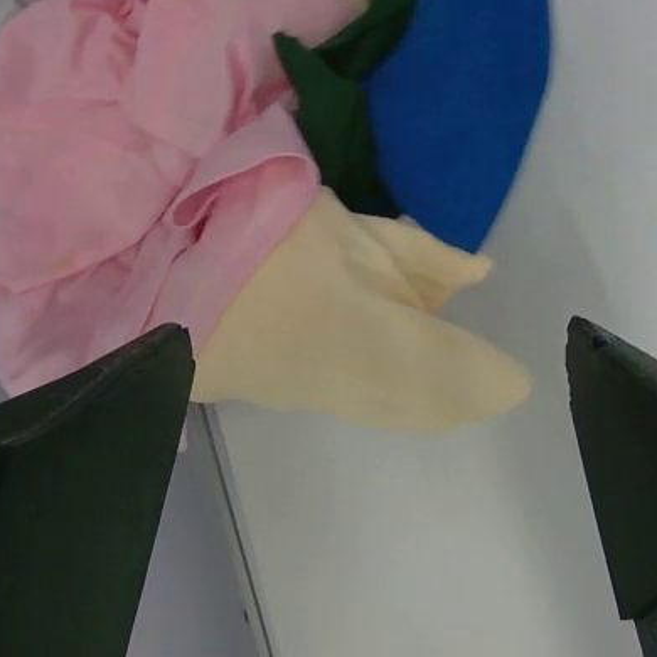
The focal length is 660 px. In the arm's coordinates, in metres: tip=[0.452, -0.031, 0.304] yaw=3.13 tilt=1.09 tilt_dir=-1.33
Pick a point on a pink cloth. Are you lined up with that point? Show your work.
Pink cloth: pixel (135, 167)
Where the gripper would land if lowered straight down: (582, 350)
Error right in the picture ≈ -0.254 m
Error up in the picture ≈ 0.118 m
Picture right, in the arm's axes = (cos(yaw), sin(yaw)) = (cos(3.13), sin(3.13)) = (-1.000, 0.012)
Picture up, in the arm's axes = (-sin(yaw), cos(yaw)) = (-0.012, -1.000)
Move = error right · picture right + error up · picture up = -0.254 · (-1.000, 0.012) + 0.118 · (-0.012, -1.000) = (0.253, -0.121) m
New position = tip + move = (0.452, -0.031) + (0.253, -0.121) = (0.705, -0.152) m
Distance to move = √(0.253² + (-0.121)²) = 0.280 m
Lined up (within 0.02 m)? 0.280 ≥ 0.02, so no
